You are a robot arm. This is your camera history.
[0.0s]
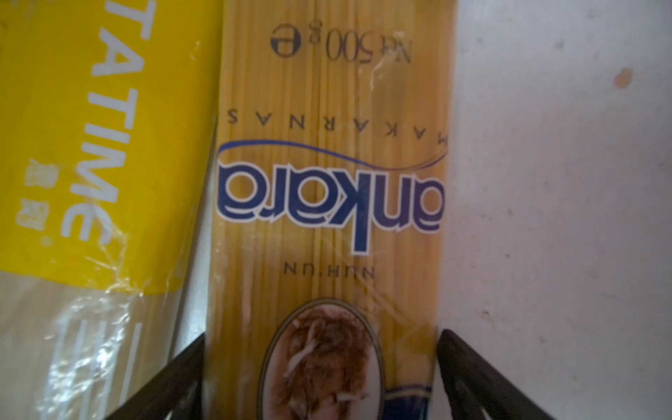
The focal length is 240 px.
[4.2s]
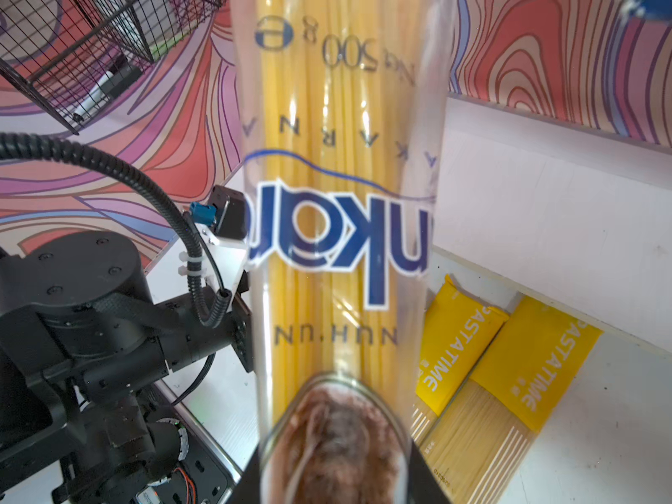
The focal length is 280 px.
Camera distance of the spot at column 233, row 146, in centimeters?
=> 64.5 centimeters
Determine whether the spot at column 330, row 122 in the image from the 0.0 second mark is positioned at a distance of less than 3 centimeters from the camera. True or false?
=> false
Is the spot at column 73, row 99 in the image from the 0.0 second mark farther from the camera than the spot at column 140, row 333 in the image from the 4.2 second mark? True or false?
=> false
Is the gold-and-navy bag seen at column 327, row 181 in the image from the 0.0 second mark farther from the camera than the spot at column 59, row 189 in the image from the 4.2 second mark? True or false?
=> false
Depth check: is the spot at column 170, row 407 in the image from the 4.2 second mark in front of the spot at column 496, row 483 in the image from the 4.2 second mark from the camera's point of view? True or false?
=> false
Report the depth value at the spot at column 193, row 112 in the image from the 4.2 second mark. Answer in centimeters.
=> 54.2 centimeters
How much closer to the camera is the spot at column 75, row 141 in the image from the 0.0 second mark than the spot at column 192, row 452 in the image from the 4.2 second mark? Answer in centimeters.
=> 29.3 centimeters
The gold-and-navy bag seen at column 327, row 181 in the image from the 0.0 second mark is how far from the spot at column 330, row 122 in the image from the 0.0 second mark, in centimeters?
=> 1.7 centimeters
